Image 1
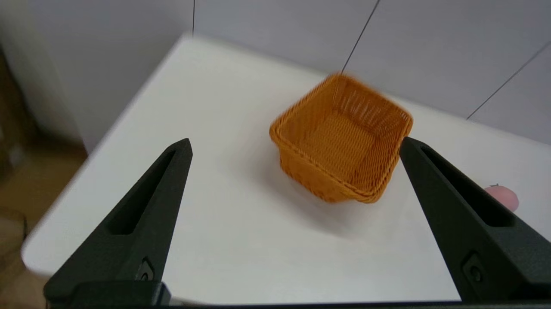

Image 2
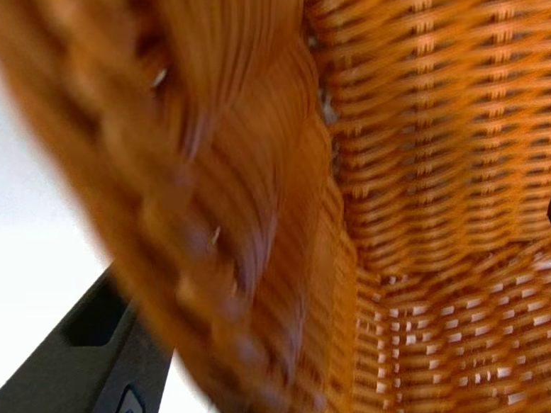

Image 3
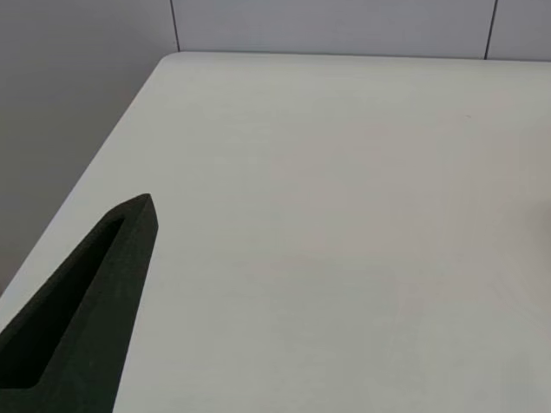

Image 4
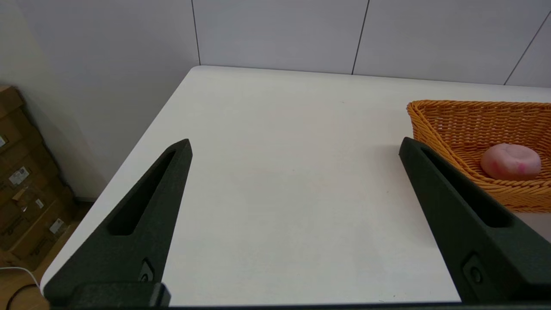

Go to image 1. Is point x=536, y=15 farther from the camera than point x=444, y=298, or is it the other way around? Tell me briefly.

Point x=536, y=15, it's more distant.

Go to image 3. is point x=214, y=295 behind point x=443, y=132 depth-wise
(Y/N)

N

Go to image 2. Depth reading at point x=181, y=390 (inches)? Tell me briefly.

Close to 8.1in.

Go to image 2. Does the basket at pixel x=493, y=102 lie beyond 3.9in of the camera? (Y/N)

Y

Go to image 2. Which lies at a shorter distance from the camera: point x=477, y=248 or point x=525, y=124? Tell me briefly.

Point x=525, y=124, it seems.

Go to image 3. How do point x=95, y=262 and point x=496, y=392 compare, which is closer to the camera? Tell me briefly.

Point x=95, y=262 is nearer.

